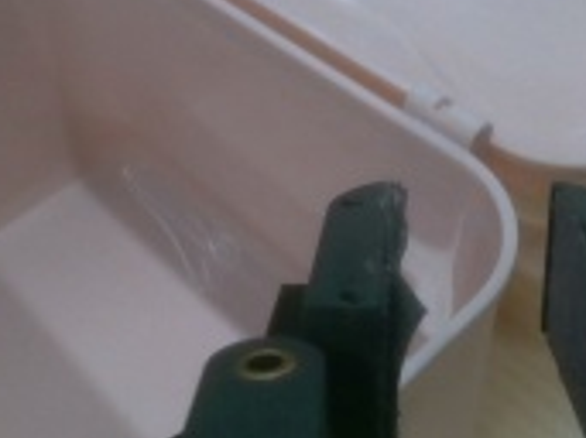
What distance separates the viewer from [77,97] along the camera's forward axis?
0.309 metres

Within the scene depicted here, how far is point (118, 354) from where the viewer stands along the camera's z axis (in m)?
0.286

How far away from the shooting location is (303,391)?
2.60 inches

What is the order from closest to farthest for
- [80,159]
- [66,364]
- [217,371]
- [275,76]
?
[217,371] < [275,76] < [66,364] < [80,159]

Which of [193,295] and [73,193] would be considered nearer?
[193,295]

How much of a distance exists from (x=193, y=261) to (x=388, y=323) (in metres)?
0.232

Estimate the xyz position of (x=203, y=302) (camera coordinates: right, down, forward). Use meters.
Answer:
(-0.032, 0.032, 0.293)

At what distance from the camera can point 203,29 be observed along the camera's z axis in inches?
8.84

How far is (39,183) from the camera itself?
0.323m

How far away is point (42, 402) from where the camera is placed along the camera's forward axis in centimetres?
27.9

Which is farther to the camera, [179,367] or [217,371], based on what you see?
[179,367]

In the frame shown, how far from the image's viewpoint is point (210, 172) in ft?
0.934

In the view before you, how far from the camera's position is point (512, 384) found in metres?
0.258

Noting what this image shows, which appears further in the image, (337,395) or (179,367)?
(179,367)

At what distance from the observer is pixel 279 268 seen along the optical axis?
0.285 m

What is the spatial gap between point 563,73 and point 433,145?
0.083 m

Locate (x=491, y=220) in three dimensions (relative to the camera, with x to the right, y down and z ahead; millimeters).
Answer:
(43, 0, 158)

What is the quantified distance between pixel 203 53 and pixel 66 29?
8.0 centimetres

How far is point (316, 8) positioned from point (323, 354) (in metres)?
0.203

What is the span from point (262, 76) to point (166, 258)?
0.115 metres

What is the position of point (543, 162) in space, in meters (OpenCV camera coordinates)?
(0.066, -0.015, 0.189)

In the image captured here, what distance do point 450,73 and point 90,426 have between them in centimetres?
17.1

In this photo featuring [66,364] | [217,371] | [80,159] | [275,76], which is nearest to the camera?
[217,371]
